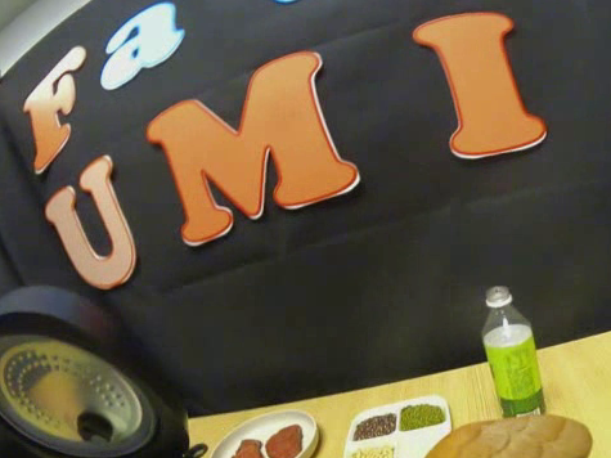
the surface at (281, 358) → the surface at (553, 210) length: 0.60 m.
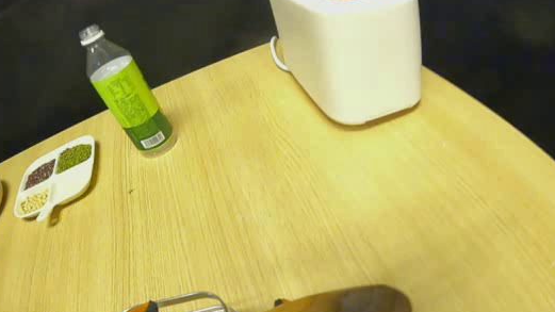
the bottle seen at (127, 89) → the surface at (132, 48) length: 0.26 m.
